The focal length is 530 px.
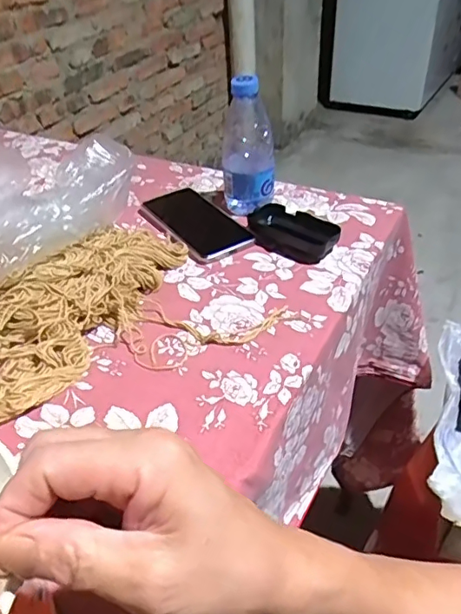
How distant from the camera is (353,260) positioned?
0.593 m

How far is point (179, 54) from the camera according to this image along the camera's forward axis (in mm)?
2249

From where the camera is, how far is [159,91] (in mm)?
2112

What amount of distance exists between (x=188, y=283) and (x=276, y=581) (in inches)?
15.74

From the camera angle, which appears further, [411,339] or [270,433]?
[411,339]

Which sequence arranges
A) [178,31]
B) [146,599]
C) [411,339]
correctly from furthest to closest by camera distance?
1. [178,31]
2. [411,339]
3. [146,599]

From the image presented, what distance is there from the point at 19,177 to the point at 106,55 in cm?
135.9

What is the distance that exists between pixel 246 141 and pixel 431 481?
44.9 centimetres

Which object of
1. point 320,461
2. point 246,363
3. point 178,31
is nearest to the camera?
point 246,363

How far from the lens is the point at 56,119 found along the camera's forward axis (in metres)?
1.641

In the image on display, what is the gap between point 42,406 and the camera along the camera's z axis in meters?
0.448

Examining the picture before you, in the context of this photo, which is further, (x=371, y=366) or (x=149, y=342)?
(x=371, y=366)

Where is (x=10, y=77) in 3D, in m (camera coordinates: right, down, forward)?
(-0.607, -0.634, 1.453)

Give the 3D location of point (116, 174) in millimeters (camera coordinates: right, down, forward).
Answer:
(-126, -147, 584)

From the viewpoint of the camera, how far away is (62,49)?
1.619m

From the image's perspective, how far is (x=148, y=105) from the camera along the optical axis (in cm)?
204.7

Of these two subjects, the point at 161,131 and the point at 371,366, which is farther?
the point at 161,131

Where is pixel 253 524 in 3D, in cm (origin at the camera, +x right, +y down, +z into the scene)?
(0.9, 8.8, 21.2)

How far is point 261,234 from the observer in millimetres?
629

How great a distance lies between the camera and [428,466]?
70.1 centimetres

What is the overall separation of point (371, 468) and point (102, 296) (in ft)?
2.375

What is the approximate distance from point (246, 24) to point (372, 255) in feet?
7.849

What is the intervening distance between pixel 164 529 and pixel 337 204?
1.876 feet
